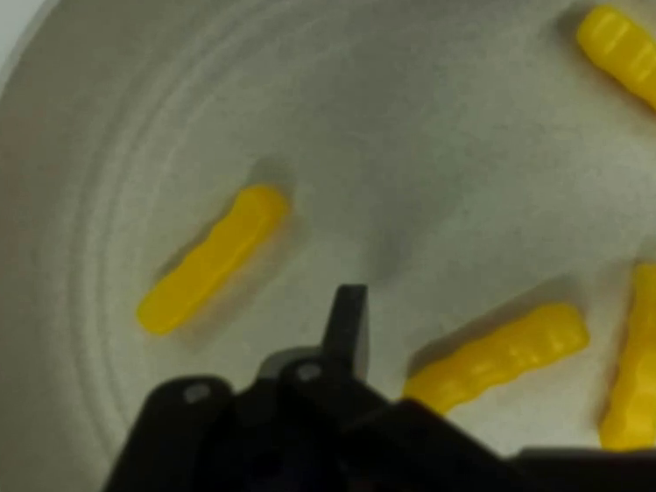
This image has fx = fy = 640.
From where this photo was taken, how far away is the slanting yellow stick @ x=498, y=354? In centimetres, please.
17.1 centimetres.
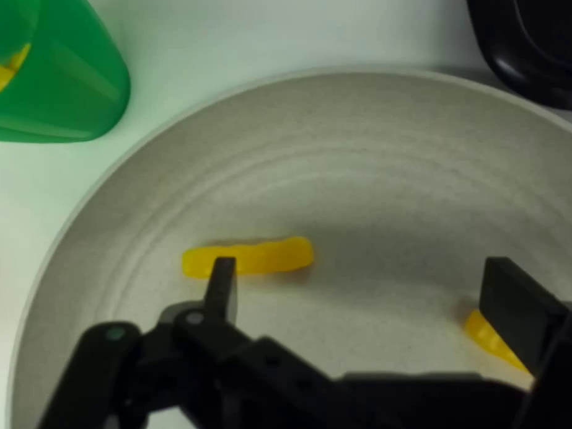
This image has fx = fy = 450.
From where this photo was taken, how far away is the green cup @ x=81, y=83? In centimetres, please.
16.5 centimetres.
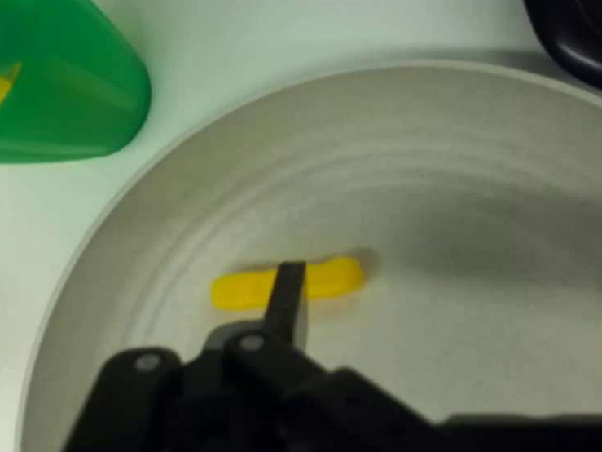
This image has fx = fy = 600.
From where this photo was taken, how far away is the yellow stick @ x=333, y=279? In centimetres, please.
20.4 centimetres.
